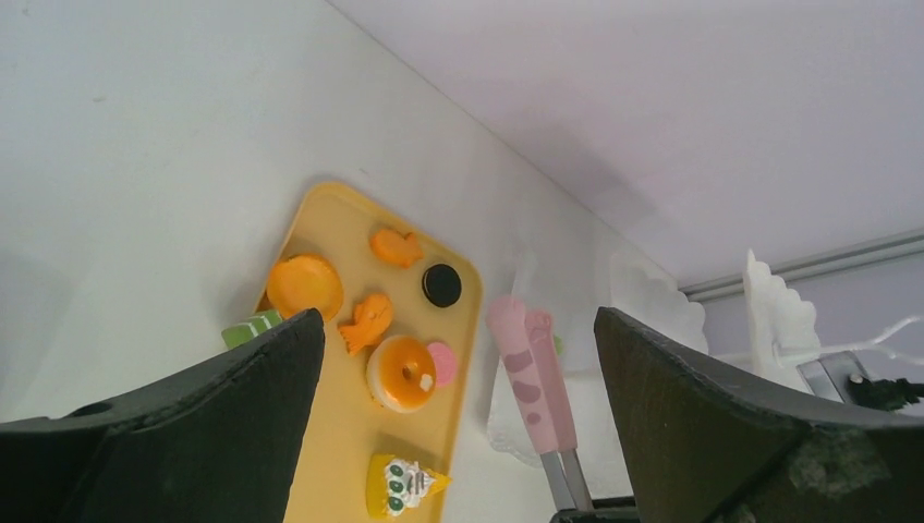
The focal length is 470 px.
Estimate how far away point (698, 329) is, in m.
0.571
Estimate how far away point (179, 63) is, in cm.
39.7
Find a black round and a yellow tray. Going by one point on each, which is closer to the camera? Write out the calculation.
Black round: pixel (440, 277), depth: about 50.6 cm
Yellow tray: pixel (357, 429), depth: about 40.5 cm
Compare the depths: 40.5 < 50.6
Closer: yellow tray
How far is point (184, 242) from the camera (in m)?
0.360
